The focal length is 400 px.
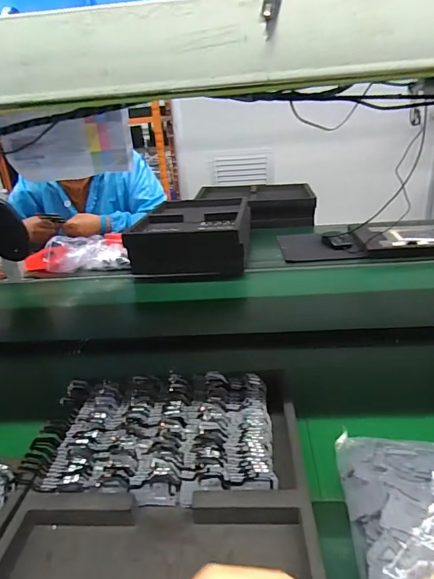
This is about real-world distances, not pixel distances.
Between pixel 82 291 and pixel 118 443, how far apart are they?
0.703m

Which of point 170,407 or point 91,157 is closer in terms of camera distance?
point 170,407

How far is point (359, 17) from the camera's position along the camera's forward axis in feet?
0.799

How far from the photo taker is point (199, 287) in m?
1.037

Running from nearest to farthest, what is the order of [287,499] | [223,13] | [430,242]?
1. [223,13]
2. [287,499]
3. [430,242]

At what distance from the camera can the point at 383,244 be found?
103.8 centimetres

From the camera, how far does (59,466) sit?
0.456 m

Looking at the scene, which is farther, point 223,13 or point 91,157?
point 91,157

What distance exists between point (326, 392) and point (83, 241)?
75.1 cm

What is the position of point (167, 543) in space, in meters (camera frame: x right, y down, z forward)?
(-0.050, 0.253, 0.401)

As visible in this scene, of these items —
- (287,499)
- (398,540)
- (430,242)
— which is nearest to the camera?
(398,540)

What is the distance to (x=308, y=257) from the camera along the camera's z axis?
41.81 inches

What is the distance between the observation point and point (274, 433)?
0.498 metres

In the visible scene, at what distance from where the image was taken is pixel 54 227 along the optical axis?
131.9 centimetres

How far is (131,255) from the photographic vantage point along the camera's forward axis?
1.027 m

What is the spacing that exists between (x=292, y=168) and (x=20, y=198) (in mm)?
1778

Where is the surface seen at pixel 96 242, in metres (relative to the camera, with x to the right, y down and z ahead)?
(-0.331, -0.129, 1.108)

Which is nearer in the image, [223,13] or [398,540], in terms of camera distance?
[223,13]

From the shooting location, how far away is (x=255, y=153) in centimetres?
274.9

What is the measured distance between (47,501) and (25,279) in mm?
805

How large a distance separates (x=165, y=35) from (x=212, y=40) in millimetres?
29

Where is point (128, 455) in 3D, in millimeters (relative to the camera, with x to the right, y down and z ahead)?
(-101, 189, 456)

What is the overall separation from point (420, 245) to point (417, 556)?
836 mm
